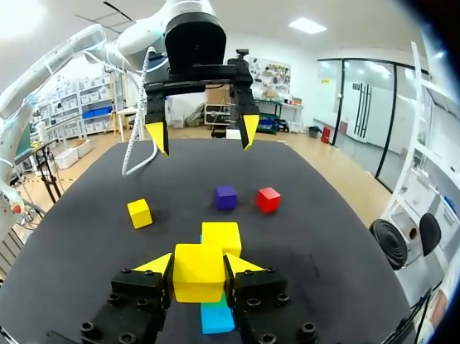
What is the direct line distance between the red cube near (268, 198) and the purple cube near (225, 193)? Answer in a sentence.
distance from the red cube near (268, 198) to the purple cube near (225, 193) is roughly 7.4 cm
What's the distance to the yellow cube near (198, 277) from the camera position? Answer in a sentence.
The distance between the lens and the yellow cube near (198, 277) is 8.8 cm.
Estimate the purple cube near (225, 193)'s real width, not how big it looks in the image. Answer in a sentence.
To grasp the purple cube near (225, 193), the gripper must open about 3.6 cm.
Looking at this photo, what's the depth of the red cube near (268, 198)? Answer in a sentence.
Judging by eye, the red cube near (268, 198) is 27.8 cm from the camera.
